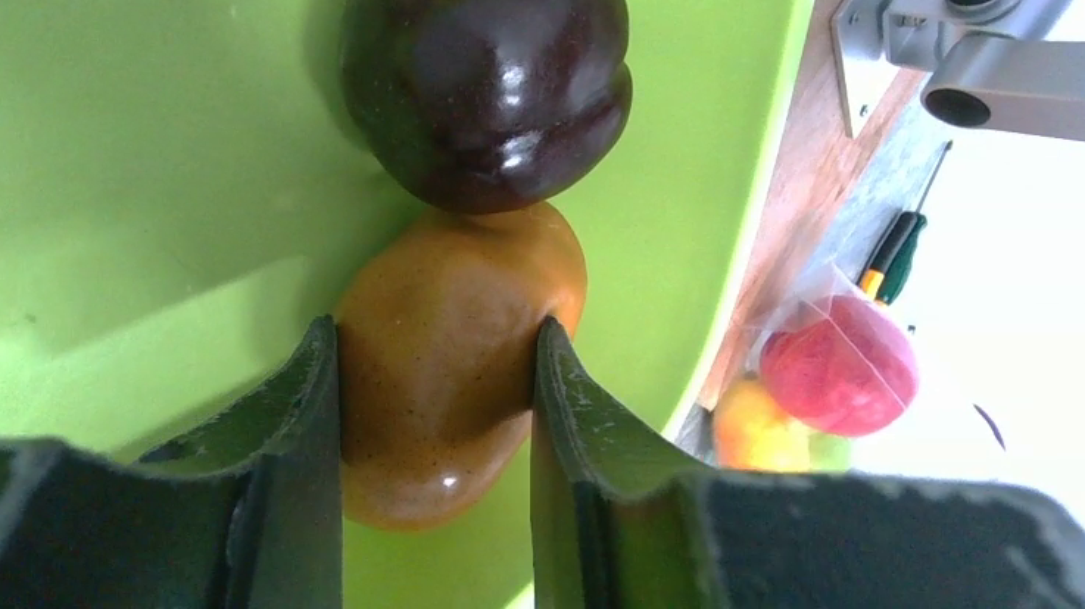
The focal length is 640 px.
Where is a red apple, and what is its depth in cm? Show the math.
Location: (836, 367)
Edge pixels: (795, 417), (889, 319)
Span in pixels = sqrt((889 - 795)**2 + (417 - 319)**2) = 136 px
Physical span ~ 7.5 cm
Depth = focal length * physical span / span in pixels = 640 * 7.5 / 136 = 35.3 cm
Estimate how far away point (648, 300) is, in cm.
17.7
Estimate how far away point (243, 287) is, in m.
0.157
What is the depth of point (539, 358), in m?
0.121
